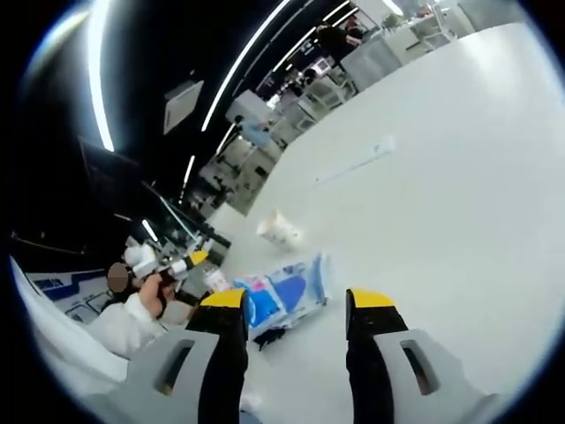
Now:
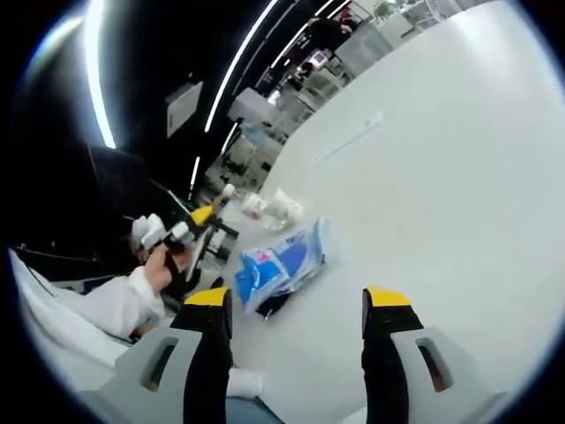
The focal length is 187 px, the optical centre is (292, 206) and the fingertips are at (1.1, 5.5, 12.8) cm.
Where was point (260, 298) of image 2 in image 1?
[257, 333]
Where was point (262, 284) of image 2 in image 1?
[259, 321]
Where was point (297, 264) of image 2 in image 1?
[295, 299]
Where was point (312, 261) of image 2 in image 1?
[312, 299]
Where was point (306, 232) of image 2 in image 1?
[306, 267]
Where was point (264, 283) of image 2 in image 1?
[260, 320]
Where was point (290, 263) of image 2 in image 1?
[287, 298]
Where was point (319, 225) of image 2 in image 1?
[320, 263]
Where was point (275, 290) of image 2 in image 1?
[272, 325]
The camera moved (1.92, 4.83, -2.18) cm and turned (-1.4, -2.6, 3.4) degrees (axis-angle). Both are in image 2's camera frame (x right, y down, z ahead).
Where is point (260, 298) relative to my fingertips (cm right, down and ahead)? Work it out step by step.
Match in image 1: (257, 333)
Lens distortion: too large to triangulate
Depth by eye ~ 26.7 cm
Right of the camera ~ -5.1 cm
Down from the camera ~ 14.5 cm
Offset = (right, down, depth) - fingertips = (-5.1, 14.5, 26.7) - (1.1, 5.5, 12.8) = (-6.2, 9.0, 13.9) cm
Would the fingertips close on that exact spot? no
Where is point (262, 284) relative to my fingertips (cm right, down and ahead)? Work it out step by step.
Match in image 1: (259, 321)
Lens distortion: too large to triangulate
Depth by eye ~ 27.3 cm
Right of the camera ~ -4.8 cm
Down from the camera ~ 12.3 cm
Offset = (right, down, depth) - fingertips = (-4.8, 12.3, 27.3) - (1.1, 5.5, 12.8) = (-5.9, 6.8, 14.5) cm
Would the fingertips close on that exact spot? no
